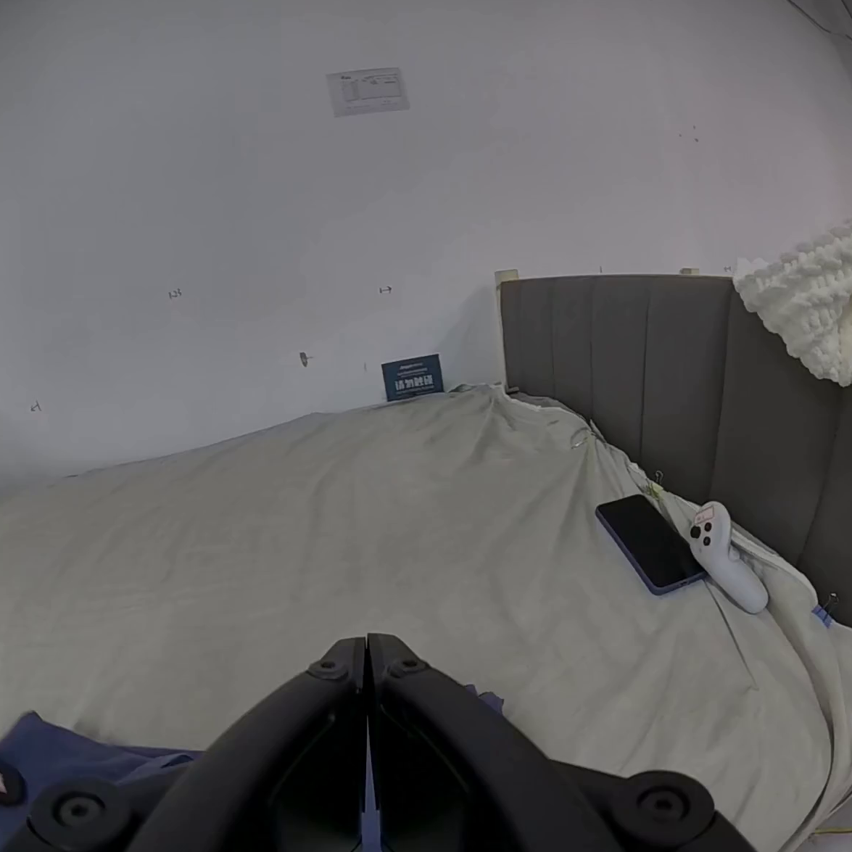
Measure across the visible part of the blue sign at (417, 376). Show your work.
True size: about 17.5 cm
Endpoints: (384, 382), (441, 372)
Size in pixels = sqrt((441 - 384)^2 + (382 - 372)^2) = 58 px
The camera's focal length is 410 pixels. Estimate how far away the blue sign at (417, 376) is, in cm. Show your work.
Depth = focal length * true size / size in pixels = 410 * 17.5 / 58 = 123.7 cm
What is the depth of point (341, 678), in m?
0.08
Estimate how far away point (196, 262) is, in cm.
103.1
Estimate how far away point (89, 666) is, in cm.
38.5
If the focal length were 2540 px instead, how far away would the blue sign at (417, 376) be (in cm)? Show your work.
Depth = focal length * true size / size in pixels = 2540 * 17.5 / 58 = 766.4 cm
